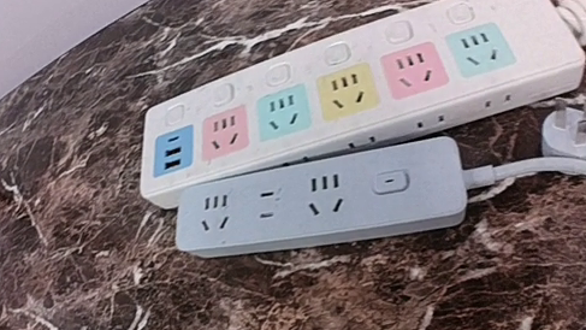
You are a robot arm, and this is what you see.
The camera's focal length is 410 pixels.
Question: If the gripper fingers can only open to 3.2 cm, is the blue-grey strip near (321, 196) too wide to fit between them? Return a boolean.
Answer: True

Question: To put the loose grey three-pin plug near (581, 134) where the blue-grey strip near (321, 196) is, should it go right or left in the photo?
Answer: Left

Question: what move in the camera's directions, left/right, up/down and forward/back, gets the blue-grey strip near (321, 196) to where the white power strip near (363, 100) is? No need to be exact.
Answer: Right 3 cm / up 5 cm / forward 1 cm

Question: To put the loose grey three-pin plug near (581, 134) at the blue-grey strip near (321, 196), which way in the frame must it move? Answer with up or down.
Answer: Down

